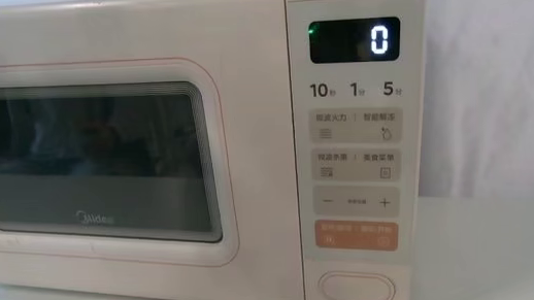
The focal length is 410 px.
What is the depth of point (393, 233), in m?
0.282
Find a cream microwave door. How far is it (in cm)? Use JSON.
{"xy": [108, 242], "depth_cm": 34.2}
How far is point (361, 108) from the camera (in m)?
0.251
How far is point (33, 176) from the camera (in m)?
0.329
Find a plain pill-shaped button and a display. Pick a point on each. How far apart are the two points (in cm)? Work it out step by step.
Plain pill-shaped button: pixel (354, 287), depth ~ 30.8 cm
Display: pixel (355, 41), depth ~ 23.5 cm
Offset in the image plane ~ 15.8 cm
Depth offset = 30.8 - 23.5 = 7.3 cm
Total distance = sqrt(offset in the image plane**2 + depth offset**2) = sqrt(15.8**2 + 7.3**2) = 17.4 cm
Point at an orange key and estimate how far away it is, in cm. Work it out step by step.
Location: (357, 234)
Edges: (315, 233), (396, 236)
Size in the image = sqrt((396 - 315)**2 + (236 - 233)**2) = 81 px
True size ~ 5.7 cm
Distance = focal length * true size / size in the image = 410 * 5.7 / 81 = 28.9 cm
